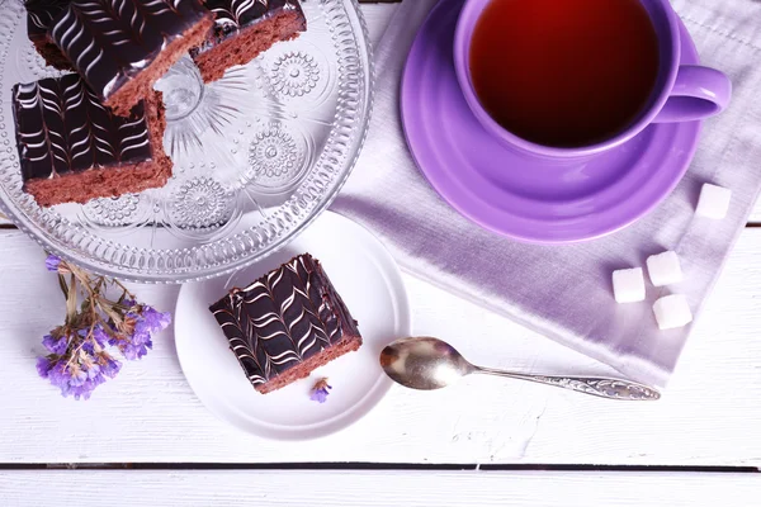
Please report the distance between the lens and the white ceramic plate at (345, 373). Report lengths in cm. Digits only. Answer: 56.3
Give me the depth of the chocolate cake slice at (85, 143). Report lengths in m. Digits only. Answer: 0.493
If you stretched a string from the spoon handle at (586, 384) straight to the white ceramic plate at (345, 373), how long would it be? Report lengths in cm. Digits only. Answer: 11.6
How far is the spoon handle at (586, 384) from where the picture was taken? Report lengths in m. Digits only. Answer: 0.563
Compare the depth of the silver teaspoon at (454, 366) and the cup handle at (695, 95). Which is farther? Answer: silver teaspoon
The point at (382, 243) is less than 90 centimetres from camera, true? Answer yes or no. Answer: Yes
